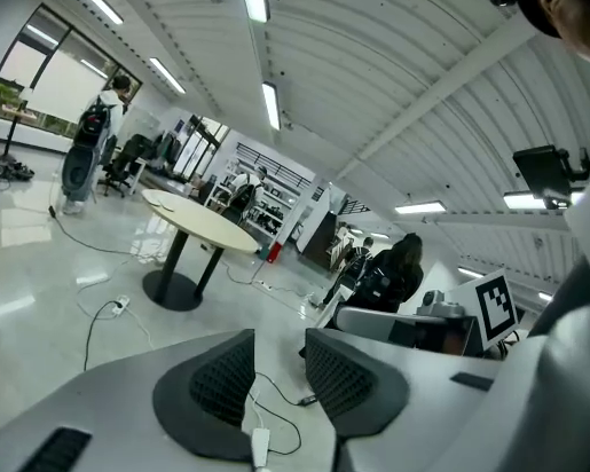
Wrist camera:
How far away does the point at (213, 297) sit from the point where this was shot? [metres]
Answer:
The point at (213, 297) lies at roughly 1.602 metres from the camera.
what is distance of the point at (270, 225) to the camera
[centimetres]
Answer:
The point at (270, 225) sits 448.9 centimetres from the camera.
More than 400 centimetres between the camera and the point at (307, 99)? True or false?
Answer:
False
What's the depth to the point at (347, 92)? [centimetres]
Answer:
Along the camera's viewing axis, the point at (347, 92) is 184.6 centimetres out.
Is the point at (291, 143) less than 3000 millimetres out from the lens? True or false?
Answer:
False
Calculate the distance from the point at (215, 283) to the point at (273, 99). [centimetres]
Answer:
Going straight from the point at (215, 283) to the point at (273, 99) covers 267.4 centimetres.
